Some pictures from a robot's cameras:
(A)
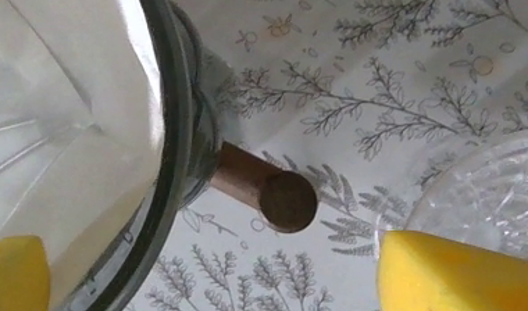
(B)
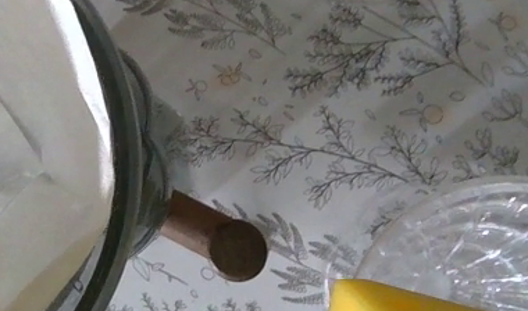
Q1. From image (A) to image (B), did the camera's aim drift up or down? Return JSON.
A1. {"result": "up"}

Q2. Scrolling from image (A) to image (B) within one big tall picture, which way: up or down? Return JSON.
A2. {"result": "up"}

